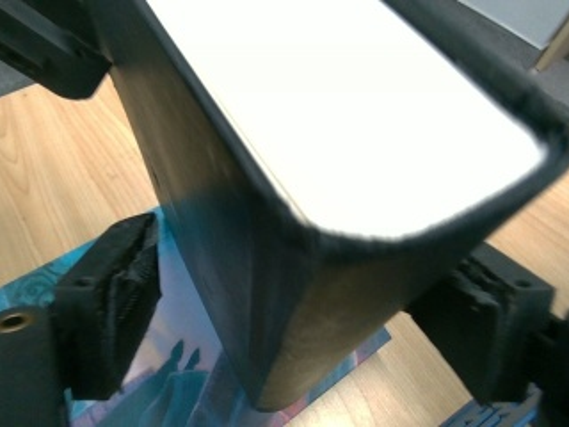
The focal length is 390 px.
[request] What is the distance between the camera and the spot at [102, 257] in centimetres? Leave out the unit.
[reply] 7.3
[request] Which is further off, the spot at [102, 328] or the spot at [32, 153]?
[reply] spot at [32, 153]
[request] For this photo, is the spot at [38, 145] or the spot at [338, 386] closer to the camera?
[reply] spot at [338, 386]
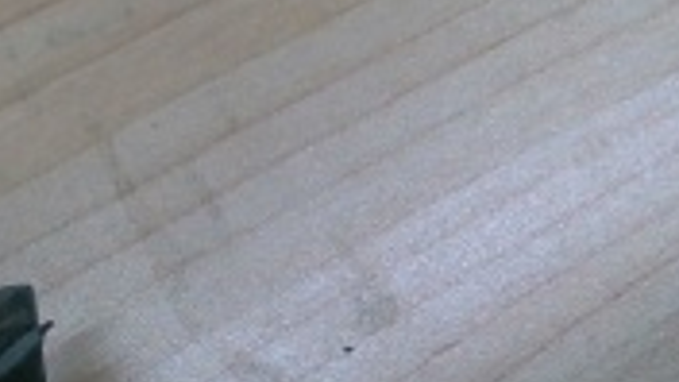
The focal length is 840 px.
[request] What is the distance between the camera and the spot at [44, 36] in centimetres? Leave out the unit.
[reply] 11.8
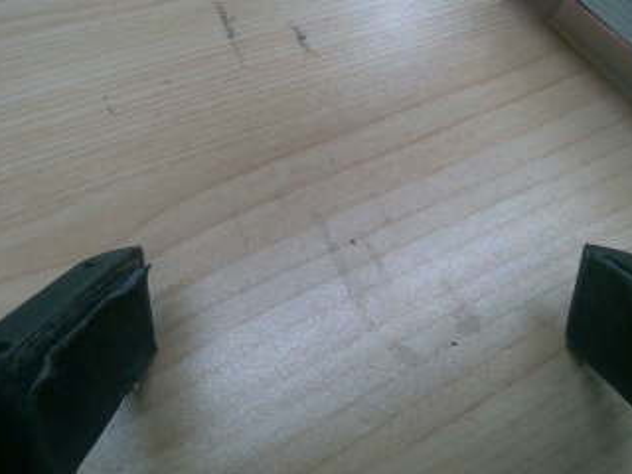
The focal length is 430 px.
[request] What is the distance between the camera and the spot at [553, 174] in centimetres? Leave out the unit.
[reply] 11.6
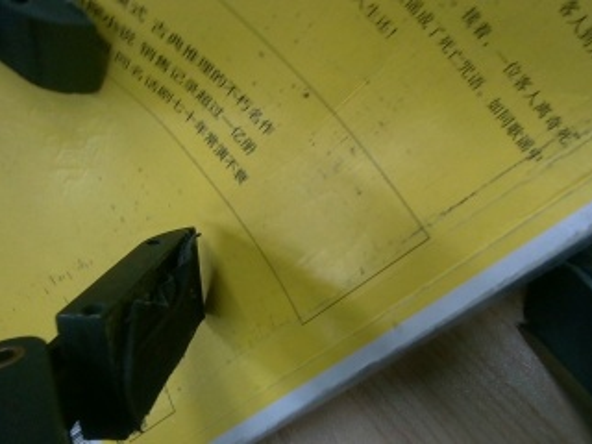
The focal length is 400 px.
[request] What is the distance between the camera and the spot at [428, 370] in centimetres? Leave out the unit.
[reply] 10.3
